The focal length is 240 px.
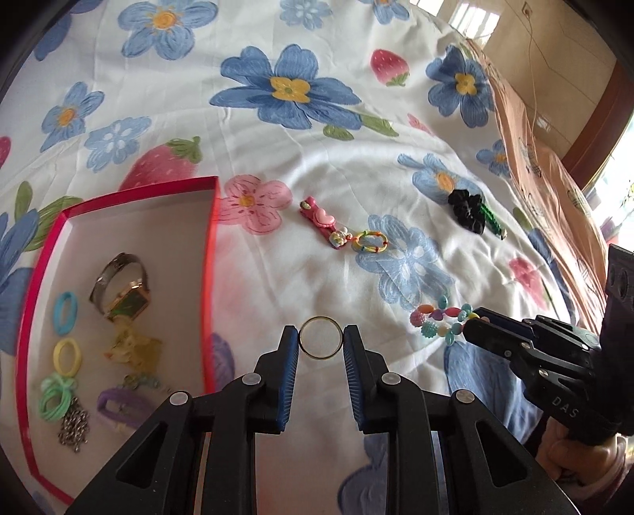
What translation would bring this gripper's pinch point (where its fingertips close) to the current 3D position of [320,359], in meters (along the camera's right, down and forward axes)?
(0.000, 0.026, 0.031)

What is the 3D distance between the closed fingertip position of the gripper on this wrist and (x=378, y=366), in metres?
0.05

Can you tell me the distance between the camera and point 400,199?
27.5cm

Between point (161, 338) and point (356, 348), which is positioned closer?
point (356, 348)

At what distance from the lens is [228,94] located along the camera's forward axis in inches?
12.38

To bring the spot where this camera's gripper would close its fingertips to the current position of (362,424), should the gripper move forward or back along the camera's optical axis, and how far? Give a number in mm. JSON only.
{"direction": "back", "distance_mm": 64}

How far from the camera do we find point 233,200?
0.22m

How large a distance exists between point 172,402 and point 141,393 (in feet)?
0.32

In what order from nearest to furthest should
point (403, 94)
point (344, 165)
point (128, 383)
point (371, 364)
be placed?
point (371, 364), point (128, 383), point (344, 165), point (403, 94)

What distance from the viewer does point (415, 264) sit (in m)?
0.23

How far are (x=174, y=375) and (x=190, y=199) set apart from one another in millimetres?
159

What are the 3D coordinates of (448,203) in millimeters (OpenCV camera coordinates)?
(180, -96, 303)

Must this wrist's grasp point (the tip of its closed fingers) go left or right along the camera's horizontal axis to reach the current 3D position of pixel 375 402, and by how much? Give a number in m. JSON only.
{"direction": "right", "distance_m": 0.018}

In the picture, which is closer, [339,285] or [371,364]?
[371,364]

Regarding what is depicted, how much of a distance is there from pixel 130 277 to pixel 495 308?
14.11 inches

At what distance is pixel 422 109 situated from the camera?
1.646 ft

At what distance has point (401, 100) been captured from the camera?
47.6 cm

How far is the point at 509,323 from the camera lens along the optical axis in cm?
14.0

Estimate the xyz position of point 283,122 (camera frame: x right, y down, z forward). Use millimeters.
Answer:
(-56, -223, 314)

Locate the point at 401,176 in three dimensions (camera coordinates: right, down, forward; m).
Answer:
(0.110, -0.131, 0.304)

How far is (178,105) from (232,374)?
390 millimetres

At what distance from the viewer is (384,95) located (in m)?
0.45

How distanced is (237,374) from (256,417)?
8.5 cm

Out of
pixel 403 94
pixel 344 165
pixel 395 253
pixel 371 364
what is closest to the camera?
pixel 371 364

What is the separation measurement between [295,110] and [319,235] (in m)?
0.27

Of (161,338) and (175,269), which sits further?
(175,269)

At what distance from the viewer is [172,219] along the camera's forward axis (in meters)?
0.19
